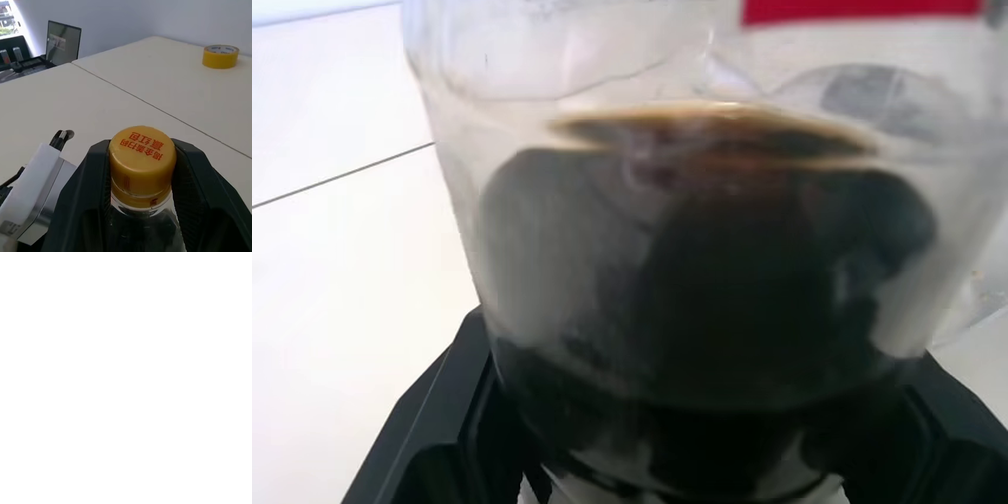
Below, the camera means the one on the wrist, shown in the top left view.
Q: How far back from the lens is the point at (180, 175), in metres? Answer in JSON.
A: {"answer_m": 0.079}
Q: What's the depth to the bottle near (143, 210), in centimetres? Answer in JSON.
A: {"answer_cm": 8.9}
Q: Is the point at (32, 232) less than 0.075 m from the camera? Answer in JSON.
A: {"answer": false}
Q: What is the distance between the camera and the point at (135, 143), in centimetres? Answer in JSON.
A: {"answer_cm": 8.6}
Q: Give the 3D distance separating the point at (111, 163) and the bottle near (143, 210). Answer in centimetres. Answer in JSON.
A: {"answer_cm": 2.6}
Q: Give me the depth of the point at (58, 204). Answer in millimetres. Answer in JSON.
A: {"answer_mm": 60}
